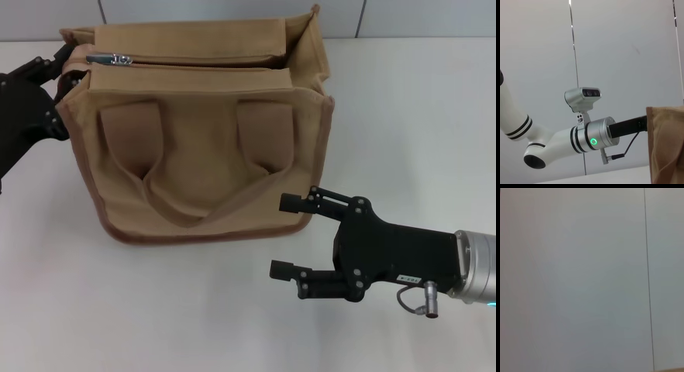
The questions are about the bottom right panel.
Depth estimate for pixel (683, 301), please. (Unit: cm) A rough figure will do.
71
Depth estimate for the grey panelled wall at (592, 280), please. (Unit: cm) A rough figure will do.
49
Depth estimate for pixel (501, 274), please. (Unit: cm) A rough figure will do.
37
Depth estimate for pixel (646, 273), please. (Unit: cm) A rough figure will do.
61
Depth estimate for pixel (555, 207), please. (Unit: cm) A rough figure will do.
45
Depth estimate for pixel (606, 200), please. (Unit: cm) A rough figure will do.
54
